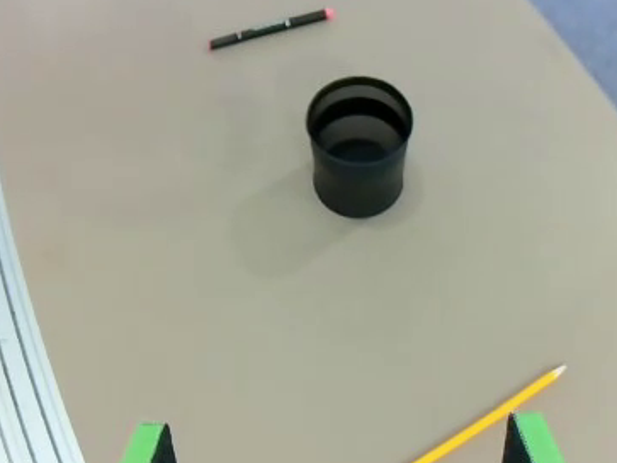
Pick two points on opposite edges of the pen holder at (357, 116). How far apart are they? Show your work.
Real size ≈ 12.0 cm
Opposite edges: (359, 77), (359, 217)
Size in the image = 217 − 77 = 140 px
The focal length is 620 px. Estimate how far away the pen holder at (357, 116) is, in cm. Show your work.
Distance from the camera = focal length × real size / size in the image = 620 × 12.0 / 140 = 53.1 cm
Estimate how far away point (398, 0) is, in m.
0.635
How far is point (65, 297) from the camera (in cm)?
52.8
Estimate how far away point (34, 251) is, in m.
0.545
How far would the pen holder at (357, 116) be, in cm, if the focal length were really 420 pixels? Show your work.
Distance from the camera = focal length × real size / size in the image = 420 × 12.0 / 140 = 36.0 cm
